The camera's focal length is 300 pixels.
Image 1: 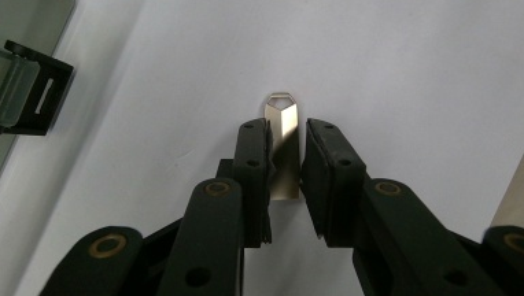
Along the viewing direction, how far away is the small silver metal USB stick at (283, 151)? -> 0.100 m
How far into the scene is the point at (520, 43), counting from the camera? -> 0.114 m
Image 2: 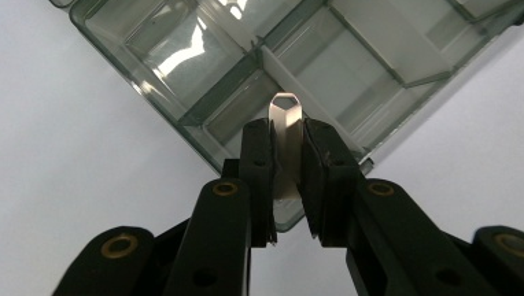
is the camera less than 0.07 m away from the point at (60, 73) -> nope
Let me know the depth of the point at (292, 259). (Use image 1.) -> 0.114 m
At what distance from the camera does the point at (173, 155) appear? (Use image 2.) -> 0.166 m
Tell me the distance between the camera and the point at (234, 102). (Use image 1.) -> 0.111 m
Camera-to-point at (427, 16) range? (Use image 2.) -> 0.155 m
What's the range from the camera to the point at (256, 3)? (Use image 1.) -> 0.110 m
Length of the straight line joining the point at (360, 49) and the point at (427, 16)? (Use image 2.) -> 0.040 m
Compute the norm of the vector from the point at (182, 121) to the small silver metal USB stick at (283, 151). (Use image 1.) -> 0.039 m
